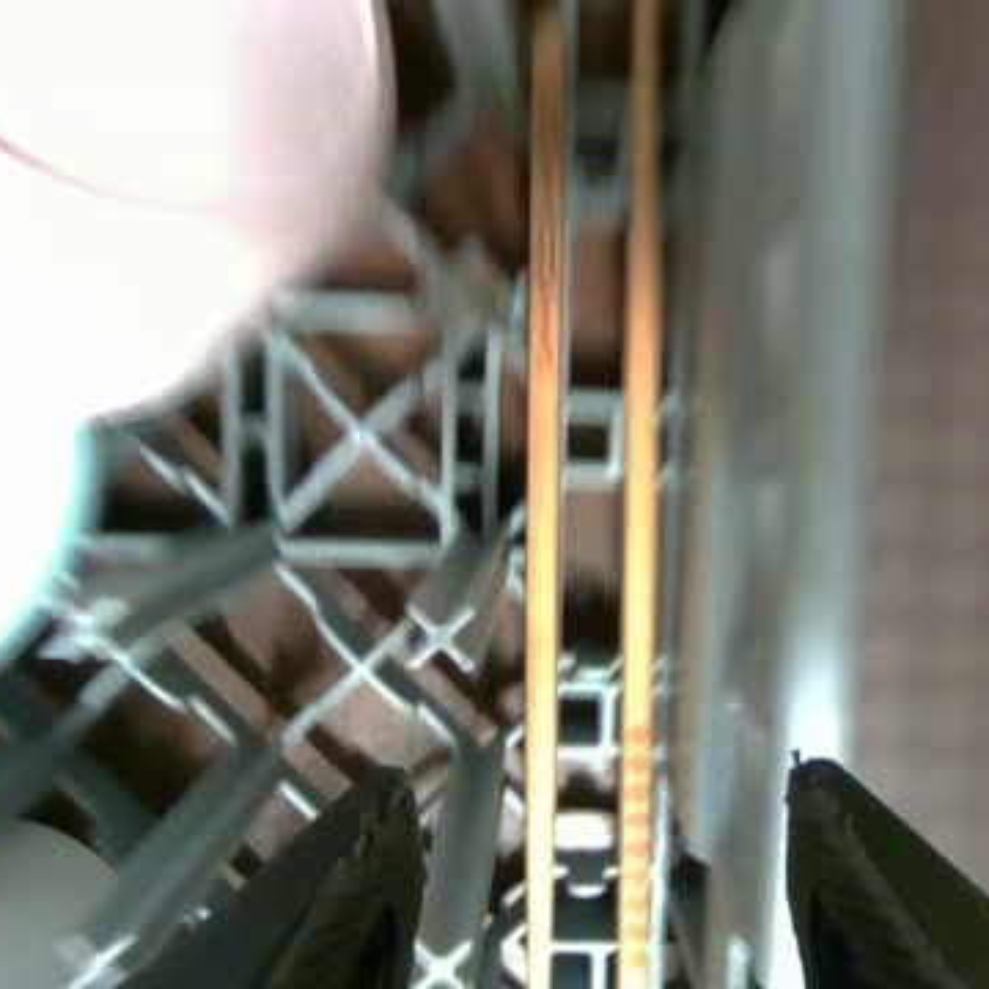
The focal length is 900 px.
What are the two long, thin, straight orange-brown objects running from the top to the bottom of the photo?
They appear to be a pair of wooden sticks, possibly chopsticks.
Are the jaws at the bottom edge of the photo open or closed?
Open.
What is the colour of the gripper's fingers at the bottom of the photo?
Black.
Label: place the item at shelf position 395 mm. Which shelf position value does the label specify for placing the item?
395 mm.
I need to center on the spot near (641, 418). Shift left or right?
Right
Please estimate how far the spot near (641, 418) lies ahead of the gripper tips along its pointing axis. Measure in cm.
12.3 centimeters
